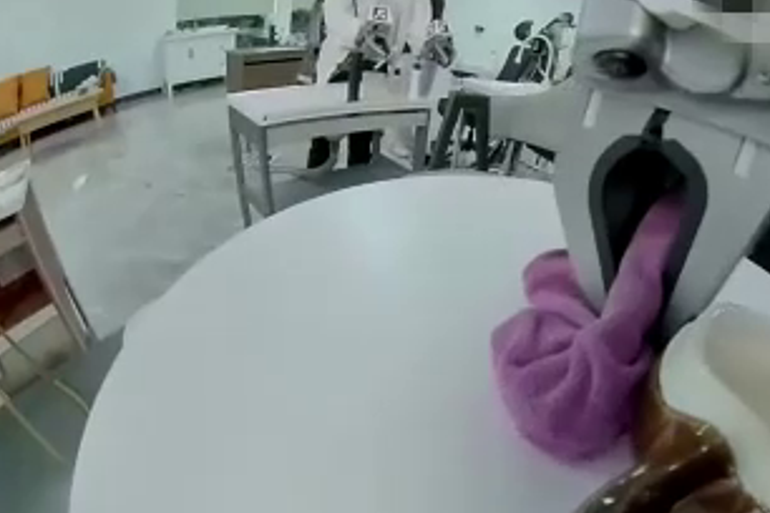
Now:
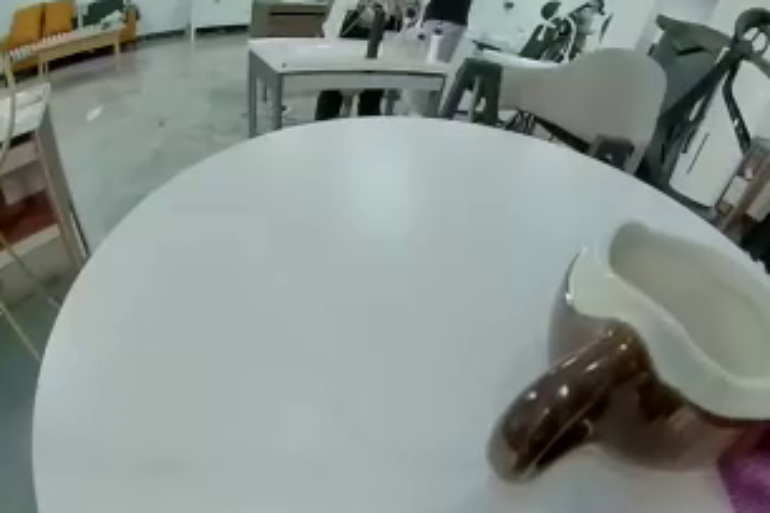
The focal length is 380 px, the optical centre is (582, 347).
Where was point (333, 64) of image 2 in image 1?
[316, 111]
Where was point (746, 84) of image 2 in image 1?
hidden
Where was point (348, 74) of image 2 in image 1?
[332, 119]
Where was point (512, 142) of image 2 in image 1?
[523, 197]
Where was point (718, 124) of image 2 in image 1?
hidden
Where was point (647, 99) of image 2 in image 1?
hidden
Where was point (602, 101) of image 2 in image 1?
hidden
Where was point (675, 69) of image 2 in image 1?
hidden
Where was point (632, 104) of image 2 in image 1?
hidden
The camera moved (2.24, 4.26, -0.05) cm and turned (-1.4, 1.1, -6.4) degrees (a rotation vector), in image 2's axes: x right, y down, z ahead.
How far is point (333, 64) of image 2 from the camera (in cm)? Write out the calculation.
Same point in image 1: (316, 111)
Lens distortion: too large to triangulate
Depth ≈ 91.2 cm
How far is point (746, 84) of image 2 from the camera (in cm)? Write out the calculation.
Same point in image 1: hidden, so can't triangulate
Depth ≈ 158.1 cm
